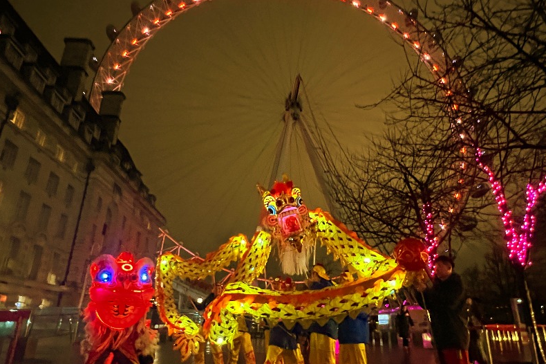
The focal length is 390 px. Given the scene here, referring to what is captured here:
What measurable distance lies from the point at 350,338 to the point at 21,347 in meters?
6.88

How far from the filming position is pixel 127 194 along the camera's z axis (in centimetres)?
3083

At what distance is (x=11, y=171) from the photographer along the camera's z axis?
1809cm

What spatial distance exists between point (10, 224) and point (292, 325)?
17.6 metres

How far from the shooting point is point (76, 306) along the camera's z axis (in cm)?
2166

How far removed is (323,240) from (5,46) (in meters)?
18.0

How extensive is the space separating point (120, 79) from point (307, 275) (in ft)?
56.2

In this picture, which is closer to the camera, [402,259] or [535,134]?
[402,259]

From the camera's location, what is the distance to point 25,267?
18.8 m

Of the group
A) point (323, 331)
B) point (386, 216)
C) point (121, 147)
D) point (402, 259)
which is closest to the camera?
point (402, 259)

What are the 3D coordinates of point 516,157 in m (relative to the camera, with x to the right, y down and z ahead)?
(4.27, -0.43, 6.54)

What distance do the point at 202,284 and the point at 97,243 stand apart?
1995 centimetres

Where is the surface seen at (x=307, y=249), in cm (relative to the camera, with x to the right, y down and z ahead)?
(53, 102, 576)

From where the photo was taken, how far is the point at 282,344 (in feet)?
17.9

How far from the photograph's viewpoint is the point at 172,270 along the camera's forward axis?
731cm

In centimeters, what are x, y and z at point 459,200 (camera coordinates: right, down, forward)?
(440, 43, 881)

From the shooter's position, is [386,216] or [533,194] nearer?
[533,194]

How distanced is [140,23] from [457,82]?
1795 centimetres

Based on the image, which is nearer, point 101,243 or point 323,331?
point 323,331

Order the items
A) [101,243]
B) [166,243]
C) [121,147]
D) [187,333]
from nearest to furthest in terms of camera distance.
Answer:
[187,333]
[101,243]
[121,147]
[166,243]

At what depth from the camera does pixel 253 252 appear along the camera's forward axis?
6026 millimetres

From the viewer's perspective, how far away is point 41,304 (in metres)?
19.4

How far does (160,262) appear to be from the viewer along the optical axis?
7365 mm
